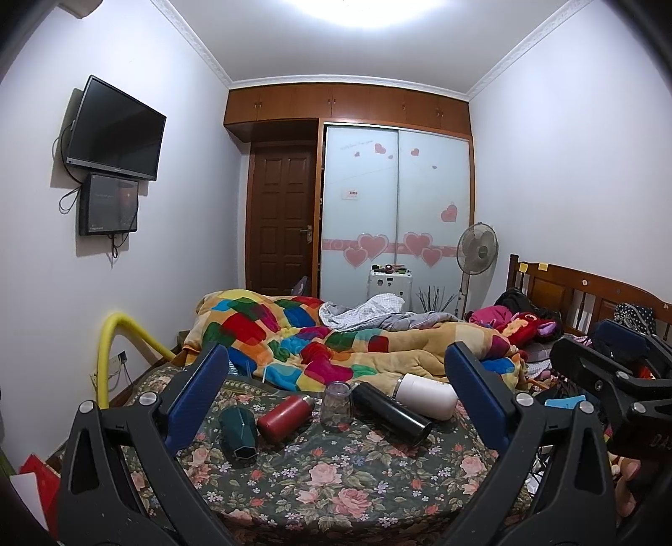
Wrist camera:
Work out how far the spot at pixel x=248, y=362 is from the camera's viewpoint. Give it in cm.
73.5 centimeters
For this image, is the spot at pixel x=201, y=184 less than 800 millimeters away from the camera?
no
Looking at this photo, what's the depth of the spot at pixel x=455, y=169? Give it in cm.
225.3 centimeters
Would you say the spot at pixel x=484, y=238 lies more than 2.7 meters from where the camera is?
no
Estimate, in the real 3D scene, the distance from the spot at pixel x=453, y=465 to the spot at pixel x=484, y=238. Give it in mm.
1877 millimeters
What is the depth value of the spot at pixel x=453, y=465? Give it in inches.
13.3 inches
